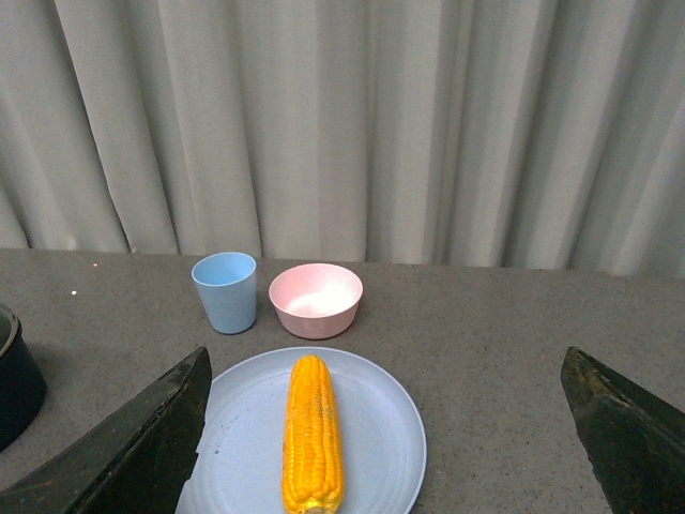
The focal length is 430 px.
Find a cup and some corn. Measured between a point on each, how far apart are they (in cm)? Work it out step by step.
Cup: pixel (222, 268), depth: about 56.2 cm
Corn: pixel (313, 484), depth: about 31.6 cm
Gap across the image: about 20.9 cm
Depth gap = 56.2 - 31.6 = 24.6 cm
Distance = sqrt(gap across the image^2 + depth gap^2) = sqrt(20.9^2 + 24.6^2) = 32.3 cm
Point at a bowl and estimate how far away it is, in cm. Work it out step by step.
Location: (315, 297)
Edge pixels: (272, 301), (359, 301)
Size in the image = 359 - 272 = 87 px
Real size: about 11.4 cm
Depth = focal length * real size / size in the image = 430 * 11.4 / 87 = 56.3 cm
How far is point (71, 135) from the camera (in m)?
0.620
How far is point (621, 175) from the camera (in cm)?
62.4
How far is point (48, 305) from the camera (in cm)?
60.5
